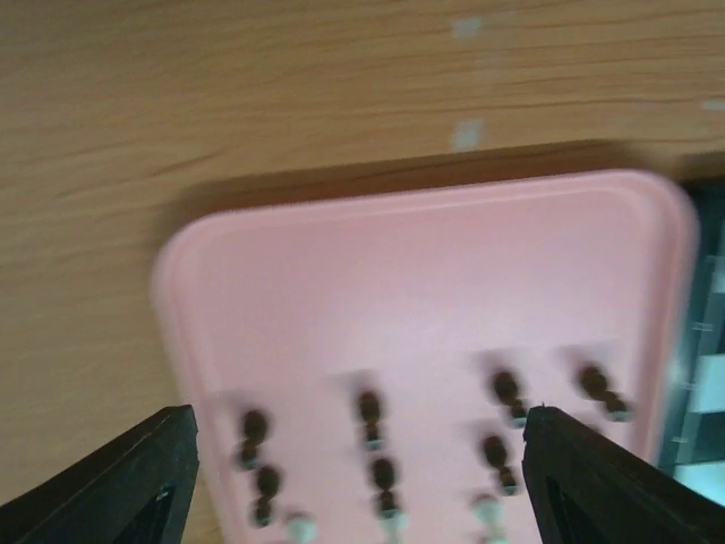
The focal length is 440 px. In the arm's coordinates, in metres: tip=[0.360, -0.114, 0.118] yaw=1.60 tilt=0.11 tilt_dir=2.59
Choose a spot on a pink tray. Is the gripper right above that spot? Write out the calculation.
Pink tray: pixel (403, 294)
Going straight down, the gripper lands at: (347, 273)
Gap right in the picture ≈ 0.025 m
Gap up in the picture ≈ -0.010 m
Picture right, in the arm's axes = (cos(yaw), sin(yaw)) = (cos(1.60), sin(1.60)) = (-0.029, 1.000)
Picture up, in the arm's axes = (-sin(yaw), cos(yaw)) = (-1.000, -0.029)
Move = gap right × picture right + gap up × picture up = 0.025 × (-0.029, 1.000) + (-0.010) × (-1.000, -0.029) = (0.009, 0.025) m
Goal = tip + move = (0.360, -0.114) + (0.009, 0.025) = (0.369, -0.089) m
Distance to move = √(0.009² + 0.025²) = 0.027 m
Lined up (within 0.02 m)? 0.027 ≥ 0.02, so no
